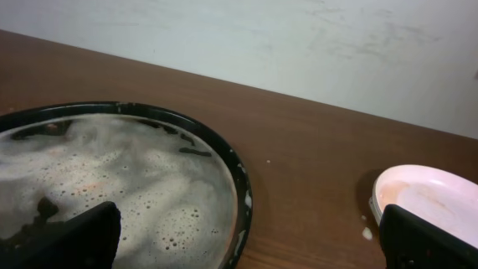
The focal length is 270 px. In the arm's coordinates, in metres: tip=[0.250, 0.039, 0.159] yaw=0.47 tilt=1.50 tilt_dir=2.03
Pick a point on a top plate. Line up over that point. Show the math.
Top plate: pixel (452, 202)
Where the gripper would land: below the picture
Offset right in the picture ~ 0.305 m
Offset up in the picture ~ 0.204 m
Picture right, in the arm's axes = (cos(yaw), sin(yaw)) = (cos(0.47), sin(0.47)) = (0.892, 0.453)
Picture up, in the arm's axes = (-sin(yaw), cos(yaw)) = (-0.453, 0.892)
Move = offset right * picture right + offset up * picture up = 0.305 * (0.892, 0.453) + 0.204 * (-0.453, 0.892) = (0.180, 0.320) m
Goal = tip + move = (0.250, 0.039) + (0.180, 0.320) = (0.430, 0.359) m
Distance to move = sqrt(0.180**2 + 0.320**2) = 0.367 m
Lined up to begin with (within 0.02 m)? 0.367 >= 0.02, so no
